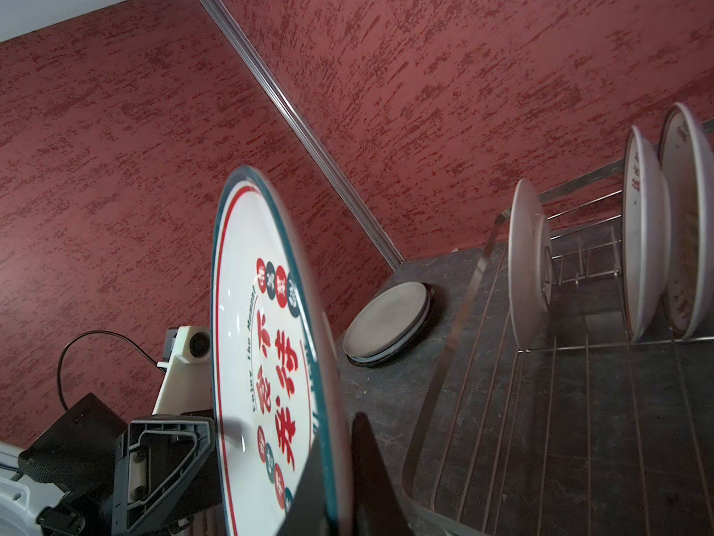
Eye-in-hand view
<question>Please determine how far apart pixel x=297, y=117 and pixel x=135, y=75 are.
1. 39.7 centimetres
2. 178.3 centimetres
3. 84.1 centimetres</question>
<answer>1.</answer>
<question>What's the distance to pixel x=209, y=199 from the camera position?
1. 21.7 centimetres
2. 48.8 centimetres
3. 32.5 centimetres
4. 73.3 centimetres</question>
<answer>4.</answer>
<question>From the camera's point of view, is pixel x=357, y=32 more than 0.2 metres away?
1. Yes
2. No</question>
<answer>1.</answer>
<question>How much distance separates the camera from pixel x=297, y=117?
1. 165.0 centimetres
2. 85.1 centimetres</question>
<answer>2.</answer>
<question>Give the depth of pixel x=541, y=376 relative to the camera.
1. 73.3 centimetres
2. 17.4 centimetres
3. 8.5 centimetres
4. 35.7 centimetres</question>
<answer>4.</answer>
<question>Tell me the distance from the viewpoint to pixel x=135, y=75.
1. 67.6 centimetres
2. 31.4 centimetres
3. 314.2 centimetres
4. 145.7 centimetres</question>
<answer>1.</answer>
